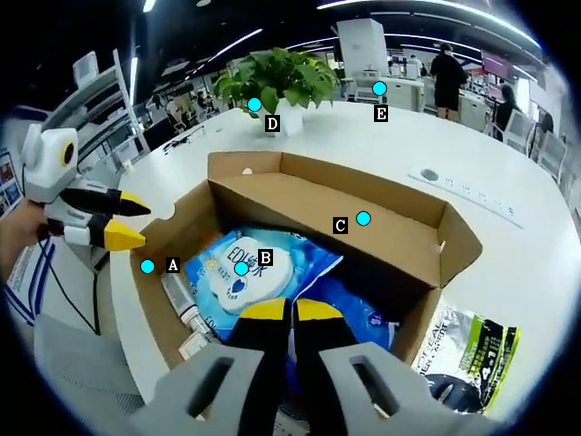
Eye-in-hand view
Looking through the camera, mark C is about 7.6 inches away.
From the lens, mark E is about 87.5 inches away.
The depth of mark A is 7.8 inches.
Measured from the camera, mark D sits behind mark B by 12.5 inches.
